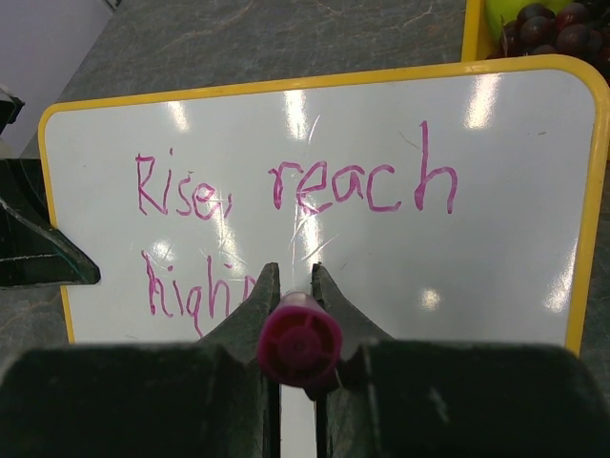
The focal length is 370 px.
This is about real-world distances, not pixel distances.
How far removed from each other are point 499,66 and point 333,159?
86 millimetres

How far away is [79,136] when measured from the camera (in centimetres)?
26.5

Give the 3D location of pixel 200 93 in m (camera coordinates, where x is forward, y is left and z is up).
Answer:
(0.222, 0.061, 0.081)

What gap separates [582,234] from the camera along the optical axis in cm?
15.8

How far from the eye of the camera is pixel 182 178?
0.784 ft

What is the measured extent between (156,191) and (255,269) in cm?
8.8

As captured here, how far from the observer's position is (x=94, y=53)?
682 mm

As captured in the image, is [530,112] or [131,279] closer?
[530,112]

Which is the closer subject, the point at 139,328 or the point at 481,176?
the point at 481,176

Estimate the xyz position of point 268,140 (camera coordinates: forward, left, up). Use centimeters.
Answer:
(21.1, 2.0, 5.0)

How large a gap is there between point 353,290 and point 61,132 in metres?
0.239

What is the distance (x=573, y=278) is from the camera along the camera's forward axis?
0.163m

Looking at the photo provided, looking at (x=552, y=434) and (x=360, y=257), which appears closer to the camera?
(x=552, y=434)

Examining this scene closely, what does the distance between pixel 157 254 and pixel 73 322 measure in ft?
0.386

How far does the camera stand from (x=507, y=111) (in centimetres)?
16.0

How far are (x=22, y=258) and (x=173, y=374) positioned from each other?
32.8 cm

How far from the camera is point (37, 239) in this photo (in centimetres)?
28.6

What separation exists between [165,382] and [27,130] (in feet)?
2.764

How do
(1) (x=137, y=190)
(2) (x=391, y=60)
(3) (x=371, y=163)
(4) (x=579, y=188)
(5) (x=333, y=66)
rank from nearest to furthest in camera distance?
(4) (x=579, y=188) < (3) (x=371, y=163) < (1) (x=137, y=190) < (2) (x=391, y=60) < (5) (x=333, y=66)

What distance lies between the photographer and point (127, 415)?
0.036 m

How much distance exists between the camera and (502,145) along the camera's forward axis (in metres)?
0.163

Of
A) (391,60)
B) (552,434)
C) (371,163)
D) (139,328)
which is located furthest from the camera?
(391,60)

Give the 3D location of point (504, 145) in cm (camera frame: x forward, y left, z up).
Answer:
(16.3, -8.9, 3.7)
